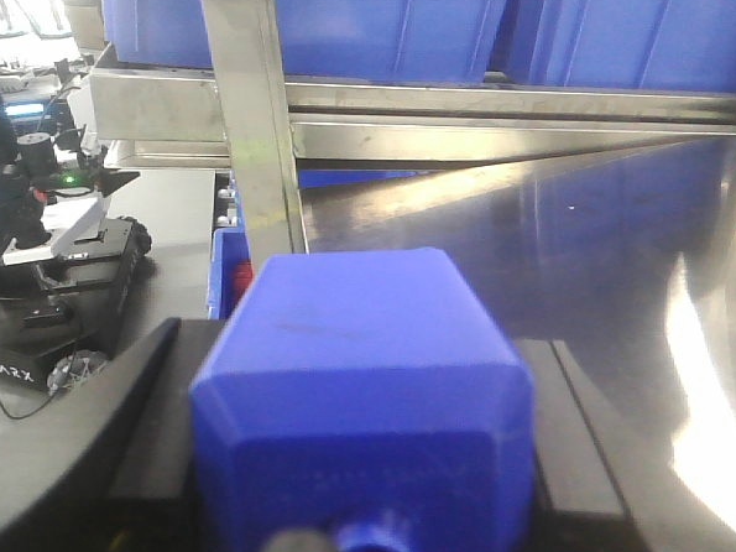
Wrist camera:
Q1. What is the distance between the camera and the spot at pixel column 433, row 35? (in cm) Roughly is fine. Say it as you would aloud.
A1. Seventy centimetres.

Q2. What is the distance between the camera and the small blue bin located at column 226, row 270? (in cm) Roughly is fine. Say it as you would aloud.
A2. One hundred four centimetres.

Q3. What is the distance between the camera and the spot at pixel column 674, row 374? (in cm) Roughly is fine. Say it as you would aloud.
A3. Forty-two centimetres.

